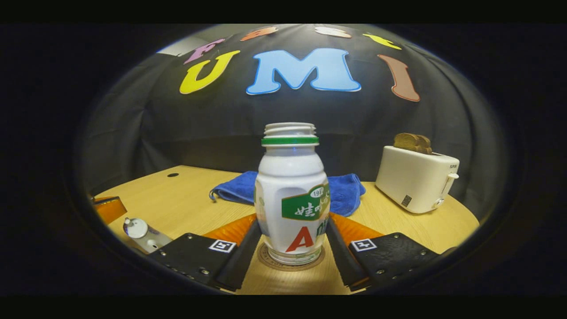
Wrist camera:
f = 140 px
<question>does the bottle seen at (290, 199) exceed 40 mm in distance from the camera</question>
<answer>yes</answer>
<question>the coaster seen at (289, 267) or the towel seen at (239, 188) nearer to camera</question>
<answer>the coaster</answer>
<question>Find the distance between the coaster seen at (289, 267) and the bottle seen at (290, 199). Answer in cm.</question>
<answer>11.5 cm</answer>
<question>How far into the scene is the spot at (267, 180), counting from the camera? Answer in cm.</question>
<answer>9.3 cm</answer>
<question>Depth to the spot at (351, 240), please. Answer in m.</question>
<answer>0.078 m</answer>
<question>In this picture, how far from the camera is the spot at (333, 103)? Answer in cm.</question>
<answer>32.3 cm</answer>
